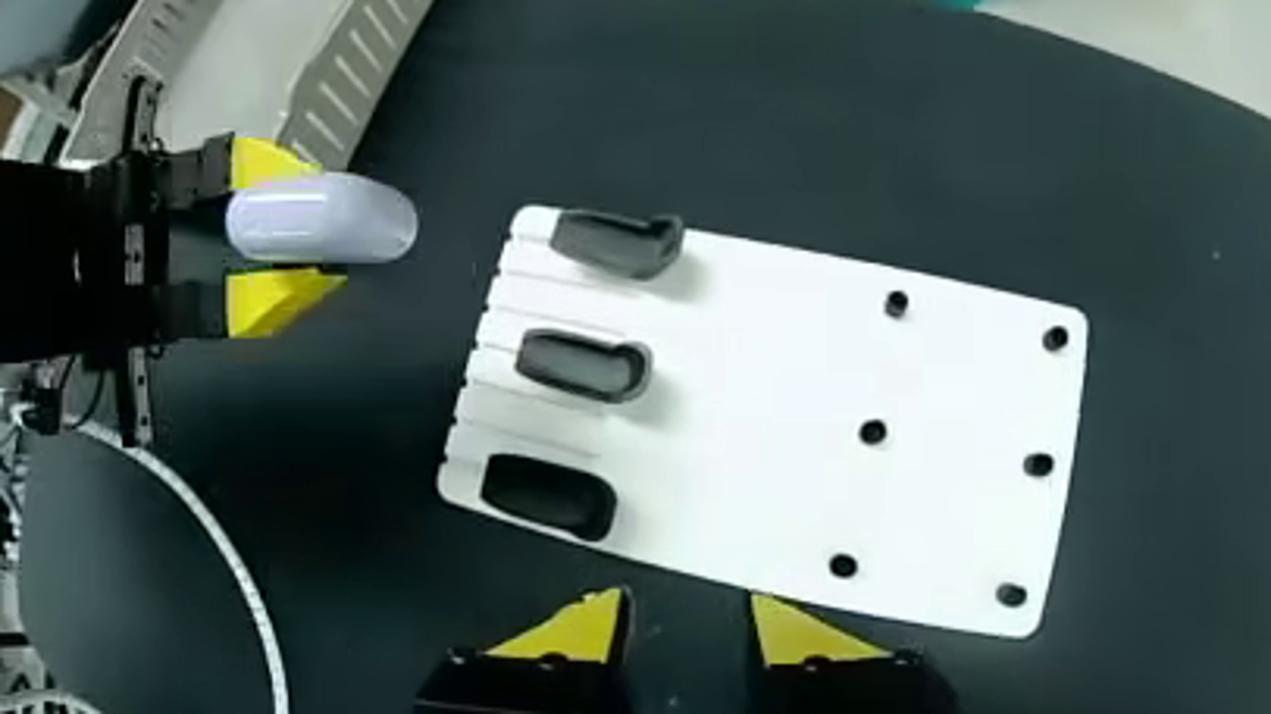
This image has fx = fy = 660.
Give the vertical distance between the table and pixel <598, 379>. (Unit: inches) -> It's 1.5 in up.
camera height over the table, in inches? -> The camera is at 12.0 in.
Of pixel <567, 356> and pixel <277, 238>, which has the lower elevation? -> It's pixel <567, 356>.
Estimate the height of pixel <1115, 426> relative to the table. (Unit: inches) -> It's 0.0 in up.
